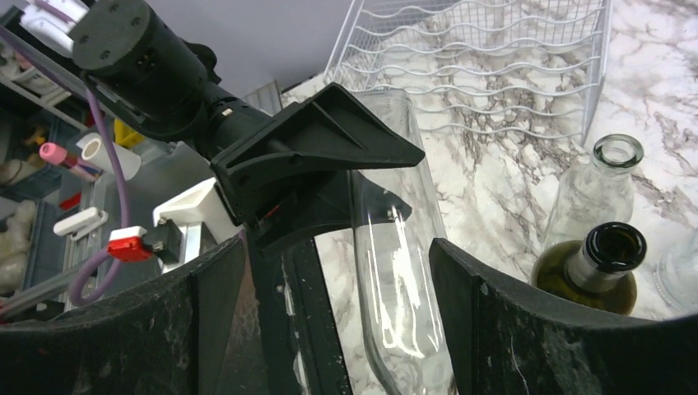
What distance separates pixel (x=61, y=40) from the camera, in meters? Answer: 0.372
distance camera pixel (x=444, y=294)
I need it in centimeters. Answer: 12.7
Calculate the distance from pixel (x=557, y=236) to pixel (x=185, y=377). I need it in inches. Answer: 14.4
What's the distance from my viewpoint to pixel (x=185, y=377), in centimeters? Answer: 9.5
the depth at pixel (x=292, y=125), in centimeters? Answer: 22.8
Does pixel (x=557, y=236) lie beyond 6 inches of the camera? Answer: Yep.
